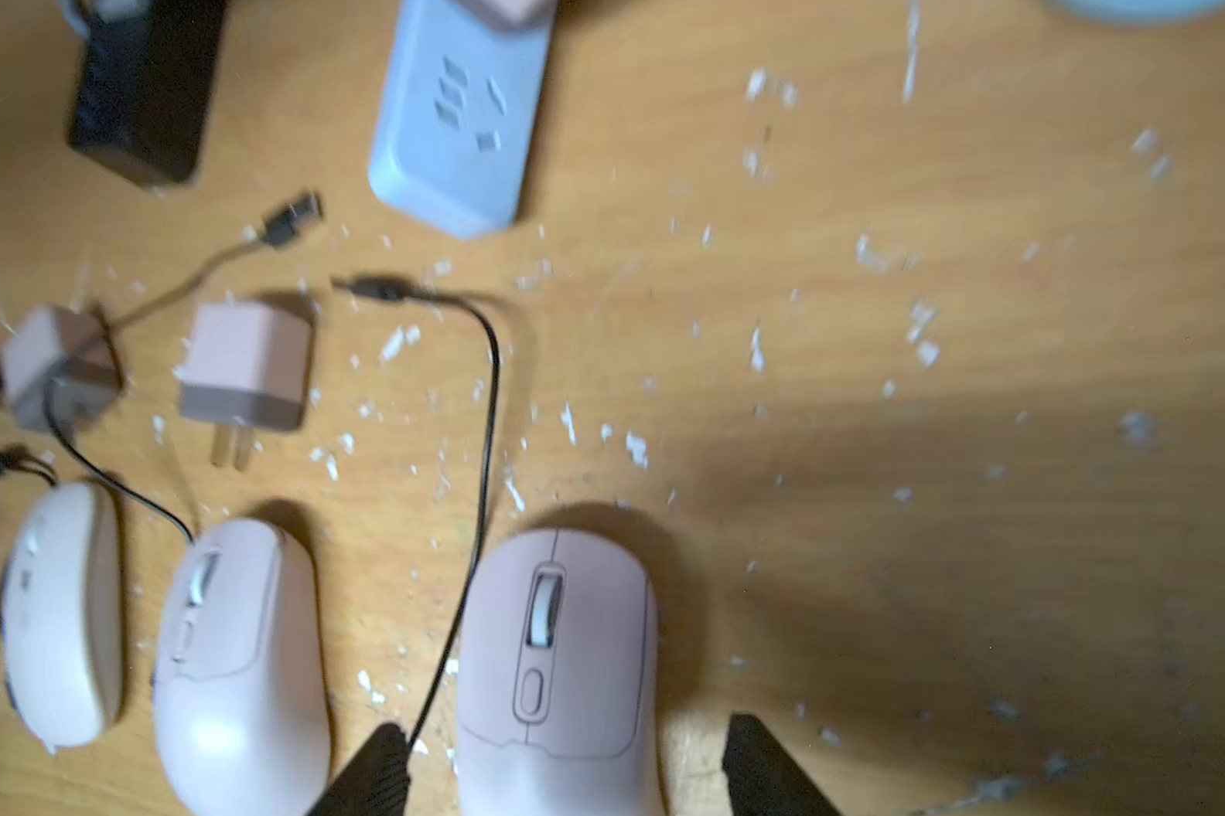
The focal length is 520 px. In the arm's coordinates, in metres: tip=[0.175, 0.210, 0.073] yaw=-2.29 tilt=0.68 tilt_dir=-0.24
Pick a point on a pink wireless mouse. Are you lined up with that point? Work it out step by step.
Pink wireless mouse: pixel (558, 675)
Going straight down, the gripper lands at: (609, 688)
Offset right in the picture ≈ -0.013 m
Offset up in the picture ≈ 0.002 m
Picture right, in the arm's axes = (cos(yaw), sin(yaw)) = (cos(-2.29), sin(-2.29)) = (-0.659, -0.752)
Picture up, in the arm's axes = (-sin(yaw), cos(yaw)) = (0.752, -0.659)
Move = offset right × picture right + offset up × picture up = -0.013 × (-0.659, -0.752) + 0.002 × (0.752, -0.659) = (0.010, 0.008) m
Target = tip + move = (0.175, 0.210) + (0.010, 0.008) = (0.185, 0.218) m
Length of the move = √(0.010² + 0.008²) = 0.013 m
Lined up (within 0.02 m)? 0.013 < 0.02, so yes
